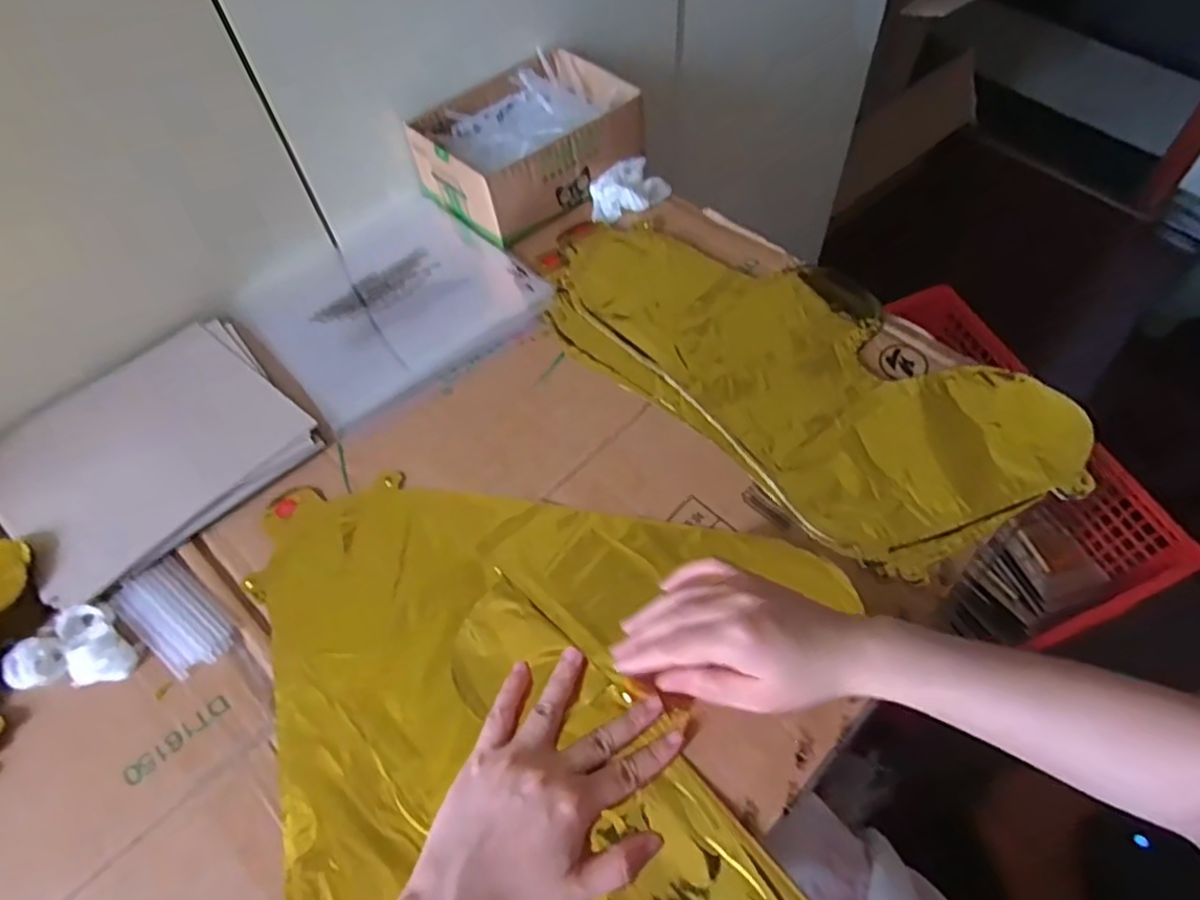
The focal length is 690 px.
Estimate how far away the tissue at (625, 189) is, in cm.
64.2
